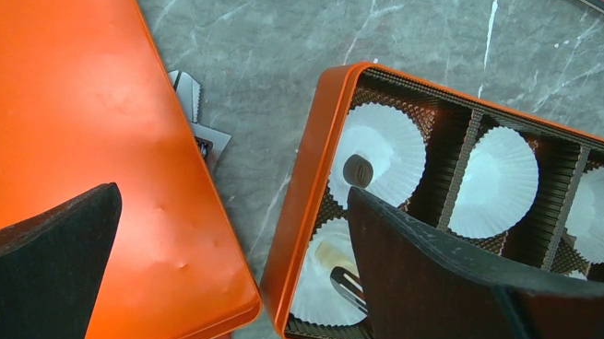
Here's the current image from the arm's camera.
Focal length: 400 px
### Moving your eyes downward from the top of the picture, which do you hit first: the tan chocolate at pixel [330, 252] or the dark chocolate at pixel [359, 169]?
A. the tan chocolate
B. the dark chocolate
B

### If a banner gradually covered the image from the top down, which of the orange lid at pixel [25, 109] or the dark chocolate at pixel [359, 169] would be hidden first?
A. the orange lid
B. the dark chocolate
A

### Which way should a wrist camera swing, left or right, to re-center its view from the orange lid at pixel [25, 109] to the dark chocolate at pixel [359, 169]?
A. left
B. right
B

### Counting pixel rows from the top of the image, which of the orange lid at pixel [25, 109] or the tan chocolate at pixel [330, 252] has the lower row index?
A. the tan chocolate
B. the orange lid
B

### If I'm facing the camera, should I look to my left or right of the orange lid at pixel [25, 109] to find the tan chocolate at pixel [330, 252]?
A. left
B. right
A

